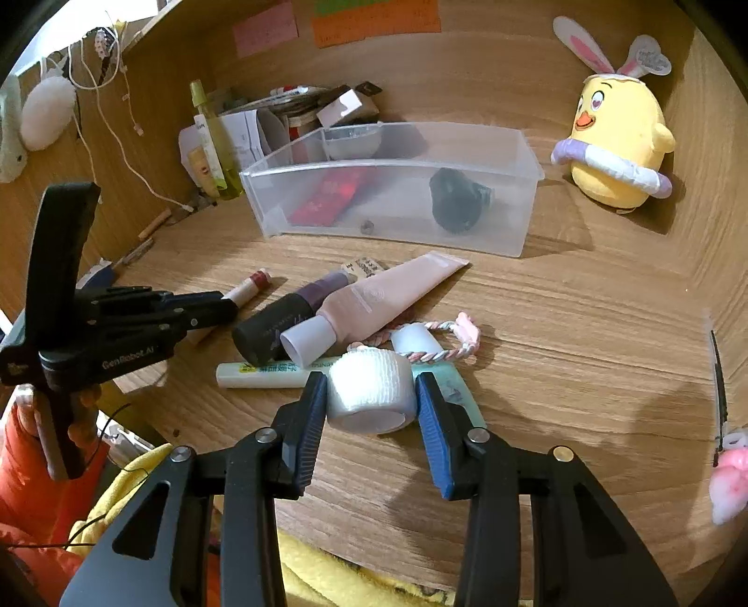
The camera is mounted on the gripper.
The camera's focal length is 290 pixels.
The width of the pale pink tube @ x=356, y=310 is 3.2 cm.
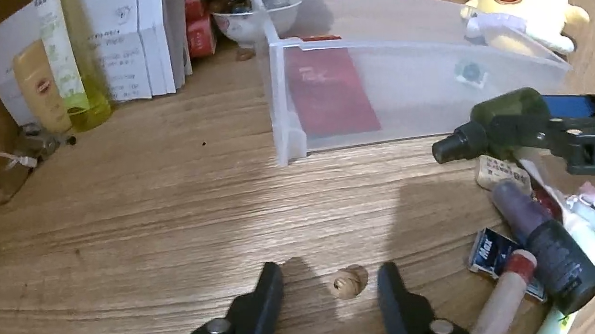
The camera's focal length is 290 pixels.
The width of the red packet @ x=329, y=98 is 3.8 cm.
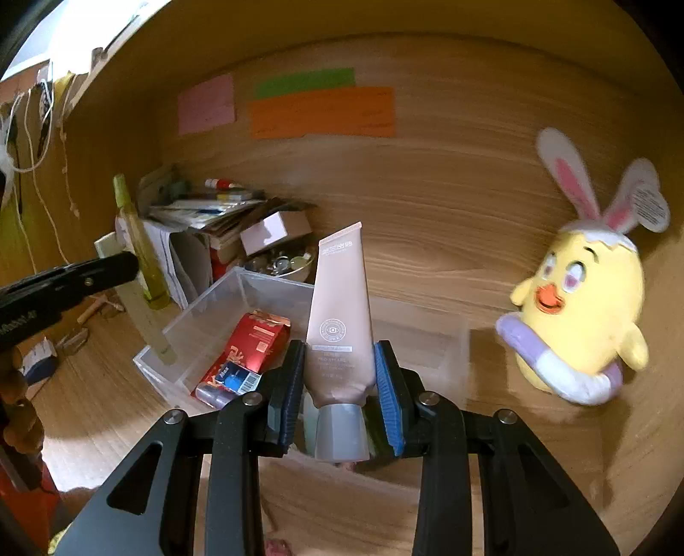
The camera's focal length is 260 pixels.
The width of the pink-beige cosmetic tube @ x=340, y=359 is 3.0 cm.
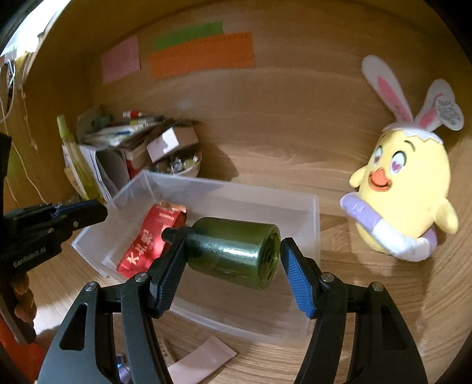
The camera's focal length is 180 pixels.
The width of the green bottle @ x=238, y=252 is 3.7 cm.
